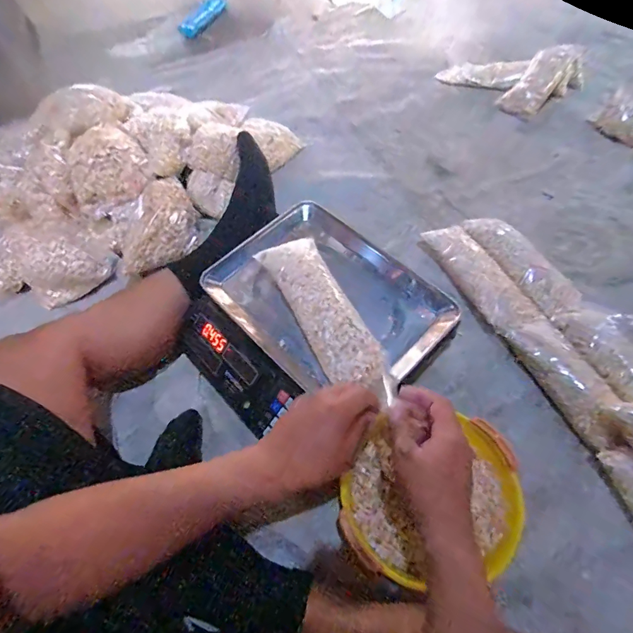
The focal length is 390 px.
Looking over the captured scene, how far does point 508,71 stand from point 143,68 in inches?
37.17

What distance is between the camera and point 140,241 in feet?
2.268

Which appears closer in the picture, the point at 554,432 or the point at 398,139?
the point at 554,432

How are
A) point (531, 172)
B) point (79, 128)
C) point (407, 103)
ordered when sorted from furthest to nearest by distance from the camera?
1. point (407, 103)
2. point (531, 172)
3. point (79, 128)

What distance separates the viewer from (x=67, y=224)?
0.731 metres

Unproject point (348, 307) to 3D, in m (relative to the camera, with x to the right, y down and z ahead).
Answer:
(0.043, -0.012, 0.525)

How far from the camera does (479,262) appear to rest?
0.672 m

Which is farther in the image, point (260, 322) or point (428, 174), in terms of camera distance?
point (428, 174)

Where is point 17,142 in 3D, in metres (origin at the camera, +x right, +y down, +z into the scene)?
(-0.601, -0.349, 0.805)

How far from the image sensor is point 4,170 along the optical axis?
75.3 centimetres

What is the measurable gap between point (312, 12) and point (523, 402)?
1255mm

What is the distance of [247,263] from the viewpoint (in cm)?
62.0

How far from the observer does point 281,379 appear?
0.562 meters

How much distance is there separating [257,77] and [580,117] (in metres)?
0.808

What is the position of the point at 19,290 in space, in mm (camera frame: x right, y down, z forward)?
(-553, -48, 739)

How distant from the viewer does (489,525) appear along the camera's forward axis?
0.467 m

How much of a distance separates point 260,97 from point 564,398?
977mm

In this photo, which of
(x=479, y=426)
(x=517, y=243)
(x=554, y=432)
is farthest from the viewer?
(x=517, y=243)

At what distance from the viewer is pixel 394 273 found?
1.986 ft

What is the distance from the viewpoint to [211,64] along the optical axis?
3.640 ft

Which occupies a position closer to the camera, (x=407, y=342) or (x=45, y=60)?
(x=407, y=342)

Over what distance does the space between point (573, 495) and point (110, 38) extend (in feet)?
5.557

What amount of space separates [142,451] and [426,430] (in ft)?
1.371
